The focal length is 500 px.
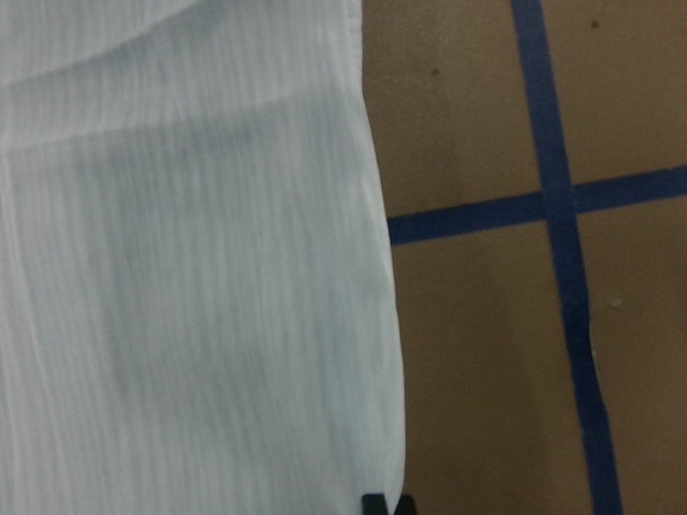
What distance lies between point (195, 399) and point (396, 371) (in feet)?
0.23

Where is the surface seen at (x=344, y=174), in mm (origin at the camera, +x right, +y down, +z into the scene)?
(0, -27, 167)

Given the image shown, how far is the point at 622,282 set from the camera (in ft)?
0.55

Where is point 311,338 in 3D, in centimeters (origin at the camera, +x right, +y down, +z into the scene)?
(-1.1, 2.8, 16.7)

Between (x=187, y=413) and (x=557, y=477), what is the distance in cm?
13.0

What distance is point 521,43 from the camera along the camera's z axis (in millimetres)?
169

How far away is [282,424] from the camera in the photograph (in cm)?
17.0

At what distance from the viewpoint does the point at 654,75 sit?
166 millimetres

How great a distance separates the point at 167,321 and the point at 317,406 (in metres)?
0.06

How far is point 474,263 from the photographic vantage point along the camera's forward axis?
0.17m

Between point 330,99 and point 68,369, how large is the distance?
0.13 m

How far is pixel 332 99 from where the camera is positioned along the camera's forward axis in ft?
0.55

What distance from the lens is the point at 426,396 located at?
17.2 centimetres

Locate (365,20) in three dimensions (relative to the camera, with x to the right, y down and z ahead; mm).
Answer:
(7, -82, 174)

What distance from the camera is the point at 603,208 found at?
16.7 centimetres

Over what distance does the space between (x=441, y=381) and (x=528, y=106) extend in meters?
0.10

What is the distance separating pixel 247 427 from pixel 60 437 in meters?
0.07

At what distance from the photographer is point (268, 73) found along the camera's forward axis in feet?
0.56
